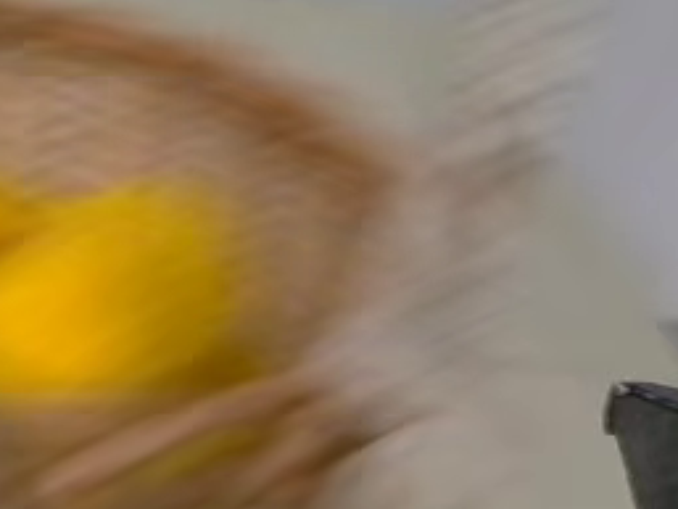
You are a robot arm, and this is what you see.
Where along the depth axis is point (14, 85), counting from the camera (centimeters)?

Close to 29.0 centimeters.

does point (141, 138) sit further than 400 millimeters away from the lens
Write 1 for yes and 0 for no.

0

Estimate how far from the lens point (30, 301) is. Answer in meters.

It's 0.202 meters away.

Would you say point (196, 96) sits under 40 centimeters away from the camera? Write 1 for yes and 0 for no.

1

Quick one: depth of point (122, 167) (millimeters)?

Roughly 294 millimeters from the viewpoint.

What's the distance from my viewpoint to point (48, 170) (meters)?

Close to 0.293 meters.

